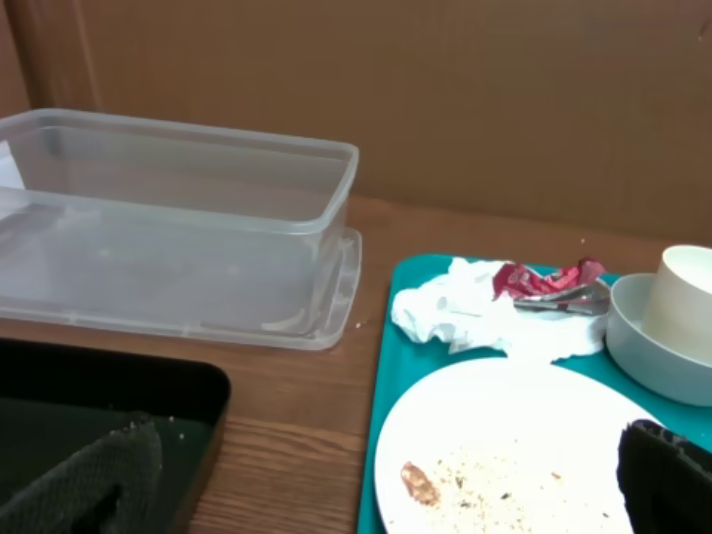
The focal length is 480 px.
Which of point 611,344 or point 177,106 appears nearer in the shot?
point 611,344

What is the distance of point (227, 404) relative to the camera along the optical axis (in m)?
0.269

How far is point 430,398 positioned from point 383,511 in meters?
0.080

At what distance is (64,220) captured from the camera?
334mm

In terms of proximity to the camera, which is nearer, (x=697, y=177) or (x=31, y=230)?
(x=31, y=230)

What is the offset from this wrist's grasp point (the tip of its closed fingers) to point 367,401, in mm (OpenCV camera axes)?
(2, 56, 227)

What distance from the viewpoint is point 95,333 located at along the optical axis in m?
0.363

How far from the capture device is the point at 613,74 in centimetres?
49.8

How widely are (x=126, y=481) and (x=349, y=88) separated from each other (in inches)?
20.83

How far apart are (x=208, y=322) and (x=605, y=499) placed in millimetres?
287

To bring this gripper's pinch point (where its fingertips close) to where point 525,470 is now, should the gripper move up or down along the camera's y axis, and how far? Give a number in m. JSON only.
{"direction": "down", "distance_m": 0.085}

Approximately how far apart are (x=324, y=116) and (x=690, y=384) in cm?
45.9

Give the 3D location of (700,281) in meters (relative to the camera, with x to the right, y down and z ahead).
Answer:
(0.252, 0.010, 0.332)

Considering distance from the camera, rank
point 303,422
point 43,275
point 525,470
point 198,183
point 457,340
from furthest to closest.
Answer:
point 198,183 → point 43,275 → point 457,340 → point 303,422 → point 525,470

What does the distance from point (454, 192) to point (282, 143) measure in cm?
23.7

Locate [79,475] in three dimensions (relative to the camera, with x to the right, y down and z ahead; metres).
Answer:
(-0.041, 0.031, 0.075)

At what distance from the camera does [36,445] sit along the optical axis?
0.903 ft

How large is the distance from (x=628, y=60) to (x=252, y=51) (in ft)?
1.352

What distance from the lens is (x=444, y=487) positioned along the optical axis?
0.852 ft

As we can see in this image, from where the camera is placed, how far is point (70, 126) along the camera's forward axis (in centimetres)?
48.7

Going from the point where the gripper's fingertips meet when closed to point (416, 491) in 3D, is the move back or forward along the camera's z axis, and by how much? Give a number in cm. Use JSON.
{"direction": "forward", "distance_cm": 16.2}

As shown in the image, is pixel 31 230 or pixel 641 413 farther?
pixel 31 230

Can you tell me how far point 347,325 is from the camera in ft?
1.288

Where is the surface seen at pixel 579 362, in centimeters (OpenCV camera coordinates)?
(17.3, 7.4, 36.0)

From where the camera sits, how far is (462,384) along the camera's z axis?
12.22 inches

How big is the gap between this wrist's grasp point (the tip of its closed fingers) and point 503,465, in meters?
0.213

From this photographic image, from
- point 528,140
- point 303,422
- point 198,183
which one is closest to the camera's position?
point 303,422
